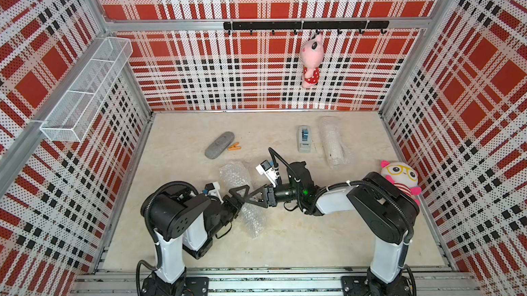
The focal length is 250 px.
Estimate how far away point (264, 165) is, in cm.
82.1
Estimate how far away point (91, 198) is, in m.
0.856
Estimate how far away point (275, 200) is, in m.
0.796
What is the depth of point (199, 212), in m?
0.559
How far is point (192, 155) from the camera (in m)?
1.068
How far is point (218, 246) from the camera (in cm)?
83.4
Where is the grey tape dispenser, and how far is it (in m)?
(304, 132), 1.081 m
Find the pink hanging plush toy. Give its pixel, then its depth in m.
(311, 55), 0.924 m
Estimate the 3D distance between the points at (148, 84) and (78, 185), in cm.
53.6
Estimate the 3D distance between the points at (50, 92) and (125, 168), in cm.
47.4
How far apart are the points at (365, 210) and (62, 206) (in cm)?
82.2
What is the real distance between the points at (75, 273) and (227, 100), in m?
0.880
